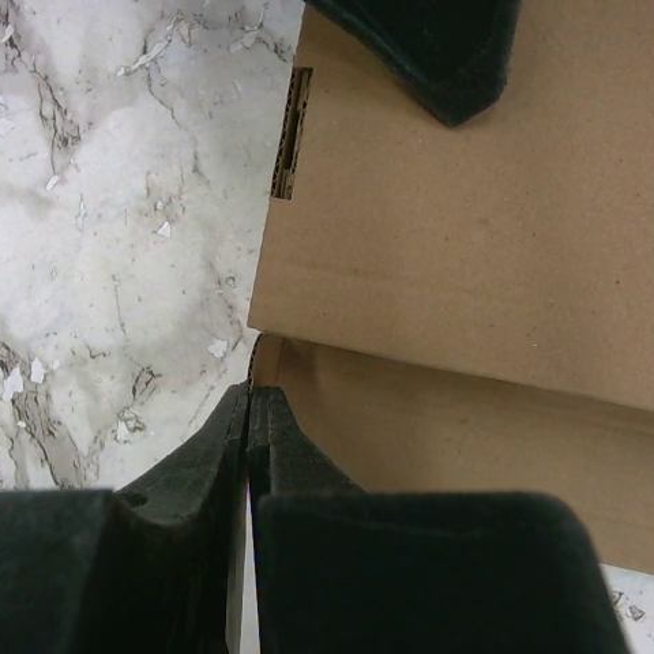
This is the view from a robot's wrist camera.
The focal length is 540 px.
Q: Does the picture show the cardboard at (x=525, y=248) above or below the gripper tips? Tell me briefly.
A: The cardboard at (x=525, y=248) appears above the gripper tips in the picture.
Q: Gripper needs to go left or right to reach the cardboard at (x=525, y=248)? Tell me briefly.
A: In this image, the cardboard at (x=525, y=248) sits on the gripper's right.
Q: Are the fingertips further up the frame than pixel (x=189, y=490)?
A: Yes.
